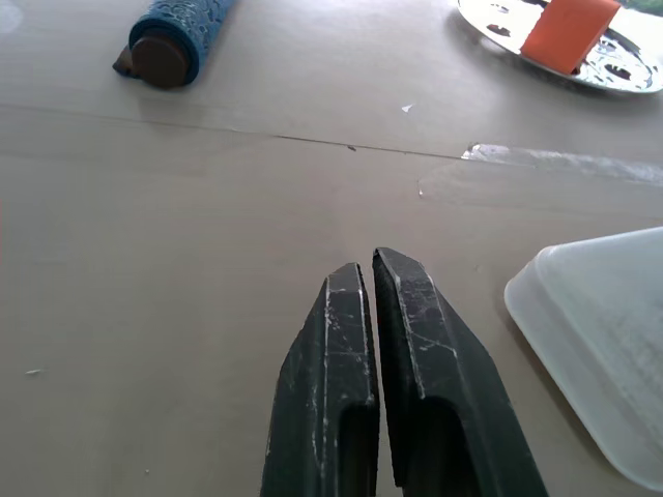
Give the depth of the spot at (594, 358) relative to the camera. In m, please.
0.143 m
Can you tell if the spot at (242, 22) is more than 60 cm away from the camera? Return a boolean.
false
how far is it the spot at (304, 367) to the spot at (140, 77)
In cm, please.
24.5 cm
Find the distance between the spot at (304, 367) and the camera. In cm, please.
6.3 cm
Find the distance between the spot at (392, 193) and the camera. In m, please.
0.224 m
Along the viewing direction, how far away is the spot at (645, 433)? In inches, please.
5.1 in
